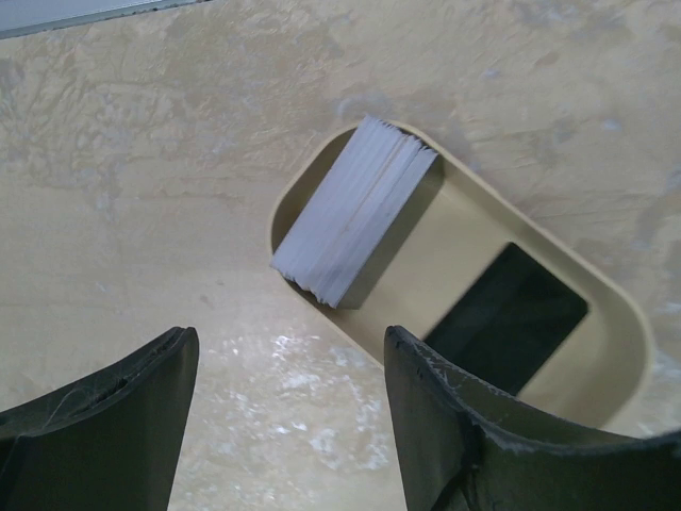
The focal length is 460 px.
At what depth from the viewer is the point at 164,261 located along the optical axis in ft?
0.922

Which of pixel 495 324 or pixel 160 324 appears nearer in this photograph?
pixel 495 324

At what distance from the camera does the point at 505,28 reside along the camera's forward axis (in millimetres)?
263

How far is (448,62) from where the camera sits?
0.266m

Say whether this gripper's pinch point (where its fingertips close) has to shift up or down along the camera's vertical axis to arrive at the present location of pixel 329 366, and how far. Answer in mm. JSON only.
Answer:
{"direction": "down", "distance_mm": 39}

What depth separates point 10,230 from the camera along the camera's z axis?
11.48 inches

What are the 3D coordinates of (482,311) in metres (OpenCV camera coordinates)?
(0.078, 0.031, 0.258)

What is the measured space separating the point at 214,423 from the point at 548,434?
247 mm

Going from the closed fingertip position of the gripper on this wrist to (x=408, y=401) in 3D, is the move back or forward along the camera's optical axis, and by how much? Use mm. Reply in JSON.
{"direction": "back", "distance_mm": 34}

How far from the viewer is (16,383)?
0.951ft

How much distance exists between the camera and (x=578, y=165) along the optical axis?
258 mm

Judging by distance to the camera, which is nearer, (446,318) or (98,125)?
(446,318)

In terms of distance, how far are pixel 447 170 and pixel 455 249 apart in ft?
0.159

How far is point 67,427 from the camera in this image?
66mm

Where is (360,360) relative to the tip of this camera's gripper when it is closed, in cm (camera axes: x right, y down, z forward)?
(2.8, 3.5, 12.1)

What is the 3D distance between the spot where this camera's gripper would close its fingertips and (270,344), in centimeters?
13.2

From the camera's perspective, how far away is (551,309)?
254 mm

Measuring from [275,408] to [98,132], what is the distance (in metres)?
0.208

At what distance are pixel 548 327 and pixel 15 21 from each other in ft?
1.275

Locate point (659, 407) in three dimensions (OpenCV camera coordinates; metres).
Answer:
(0.170, 0.081, 0.252)

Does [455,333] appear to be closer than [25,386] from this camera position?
Yes

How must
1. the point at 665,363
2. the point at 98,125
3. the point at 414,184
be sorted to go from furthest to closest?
1. the point at 98,125
2. the point at 665,363
3. the point at 414,184

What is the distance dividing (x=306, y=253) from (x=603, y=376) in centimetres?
17.6

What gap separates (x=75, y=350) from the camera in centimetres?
28.6

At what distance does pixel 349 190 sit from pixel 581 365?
16.3cm

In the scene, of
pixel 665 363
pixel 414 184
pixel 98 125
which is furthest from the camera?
pixel 98 125

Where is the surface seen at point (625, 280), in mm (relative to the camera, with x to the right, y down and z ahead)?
(154, 14, 255)
